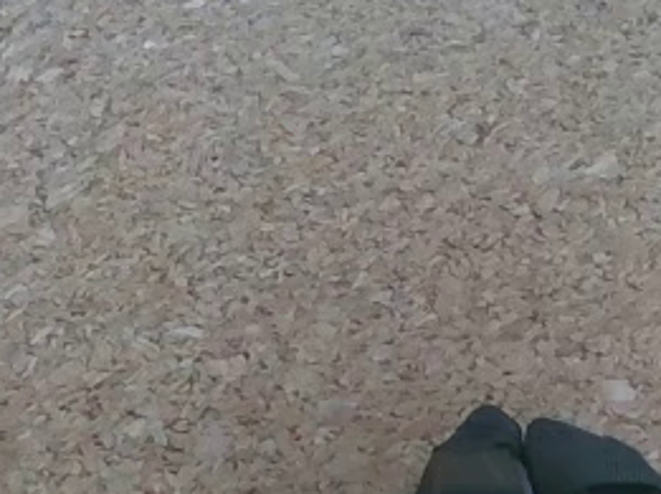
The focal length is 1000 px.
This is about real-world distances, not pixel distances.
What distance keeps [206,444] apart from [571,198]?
0.06m

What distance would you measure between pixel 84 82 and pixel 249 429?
0.197 ft

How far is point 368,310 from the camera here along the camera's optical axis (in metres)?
0.12

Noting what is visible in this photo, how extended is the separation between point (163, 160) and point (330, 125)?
2.2 cm

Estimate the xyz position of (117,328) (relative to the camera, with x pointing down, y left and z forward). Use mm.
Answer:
(9, 24, 116)

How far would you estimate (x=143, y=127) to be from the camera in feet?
0.45

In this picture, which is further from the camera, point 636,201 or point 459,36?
point 459,36

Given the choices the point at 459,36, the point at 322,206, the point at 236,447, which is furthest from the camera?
the point at 459,36

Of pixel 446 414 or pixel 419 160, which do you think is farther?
pixel 419 160

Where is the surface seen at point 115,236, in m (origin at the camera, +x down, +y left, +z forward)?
(-0.001, 0.026, 0.125)

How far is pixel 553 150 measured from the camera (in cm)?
13.5

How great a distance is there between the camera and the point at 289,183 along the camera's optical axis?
0.13m

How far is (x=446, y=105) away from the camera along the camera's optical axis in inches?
5.53

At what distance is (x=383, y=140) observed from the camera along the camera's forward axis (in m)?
0.14

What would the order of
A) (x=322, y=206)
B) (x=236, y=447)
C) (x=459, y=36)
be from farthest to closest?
(x=459, y=36) → (x=322, y=206) → (x=236, y=447)

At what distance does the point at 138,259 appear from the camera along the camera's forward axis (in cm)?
12.3

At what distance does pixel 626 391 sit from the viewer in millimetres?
110

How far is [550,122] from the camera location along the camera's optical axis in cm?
13.8

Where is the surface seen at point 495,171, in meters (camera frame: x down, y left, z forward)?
(-0.010, -0.022, 0.132)

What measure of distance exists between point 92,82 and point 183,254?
0.03 m

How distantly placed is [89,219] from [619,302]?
0.214 feet

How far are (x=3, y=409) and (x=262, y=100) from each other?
2.17 inches

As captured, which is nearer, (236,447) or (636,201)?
(236,447)
